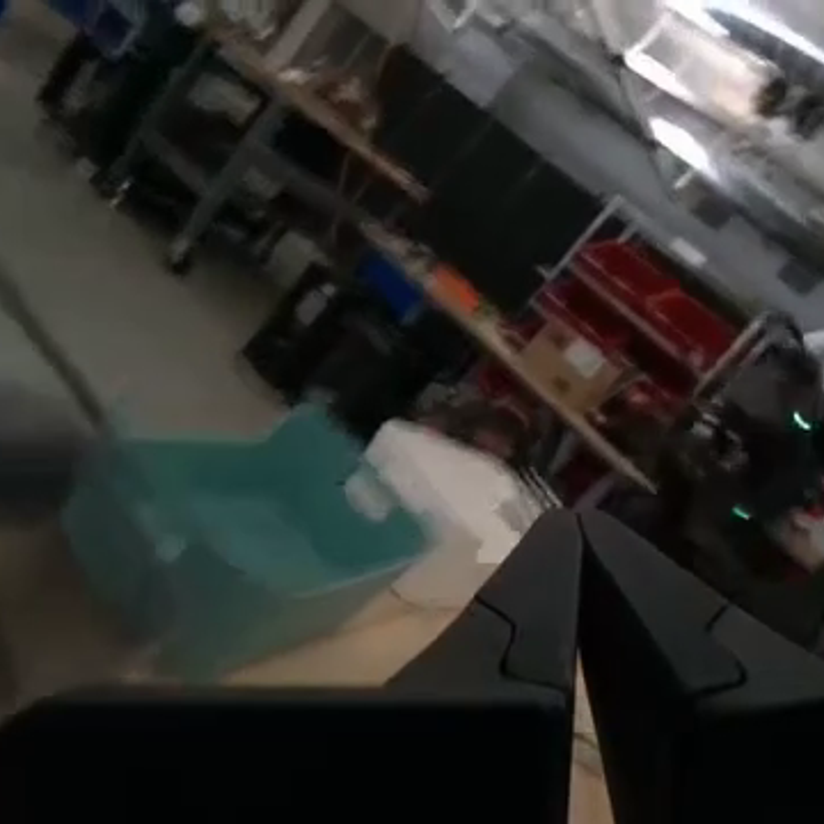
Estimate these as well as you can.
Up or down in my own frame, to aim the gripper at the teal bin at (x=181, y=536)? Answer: down
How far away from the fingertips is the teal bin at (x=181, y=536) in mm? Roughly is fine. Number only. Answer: 271
